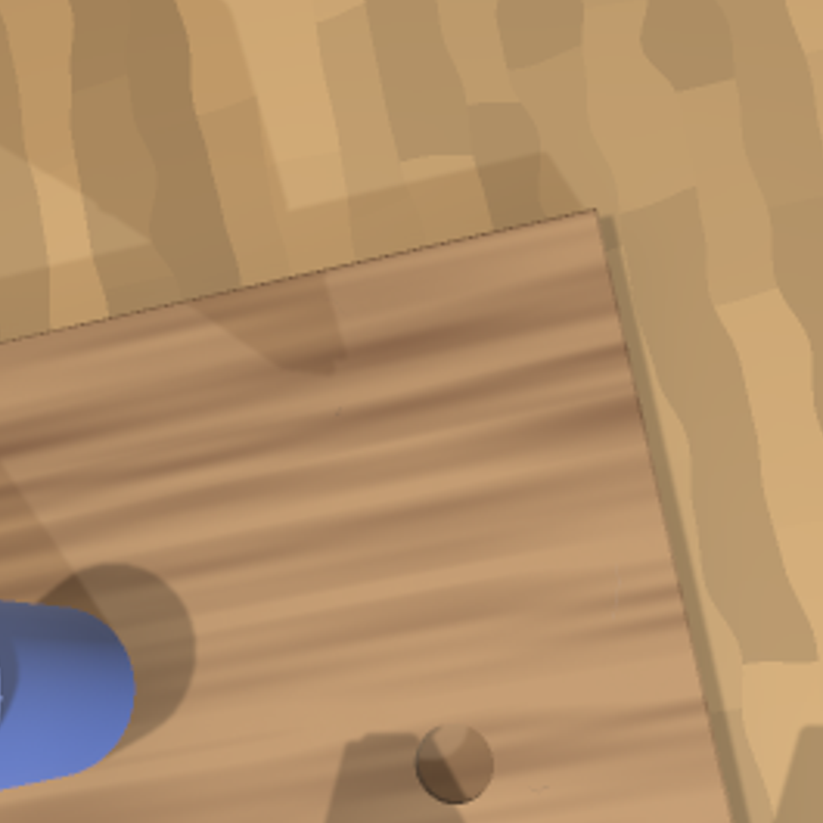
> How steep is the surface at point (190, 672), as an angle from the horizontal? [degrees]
0
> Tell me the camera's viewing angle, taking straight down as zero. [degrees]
13
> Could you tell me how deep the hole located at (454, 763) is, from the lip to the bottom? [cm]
0.4
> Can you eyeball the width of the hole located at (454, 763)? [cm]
1.0
